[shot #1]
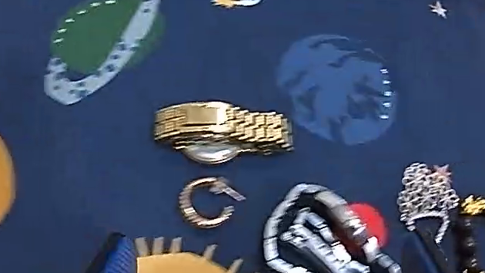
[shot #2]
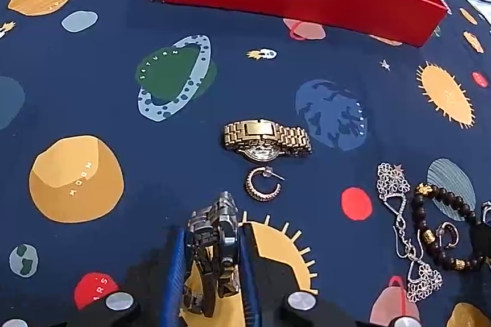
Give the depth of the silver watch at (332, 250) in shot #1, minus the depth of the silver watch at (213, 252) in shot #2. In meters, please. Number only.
0.034

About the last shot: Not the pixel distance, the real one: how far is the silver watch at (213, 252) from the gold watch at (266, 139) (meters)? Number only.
0.079

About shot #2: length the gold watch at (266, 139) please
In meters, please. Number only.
0.048

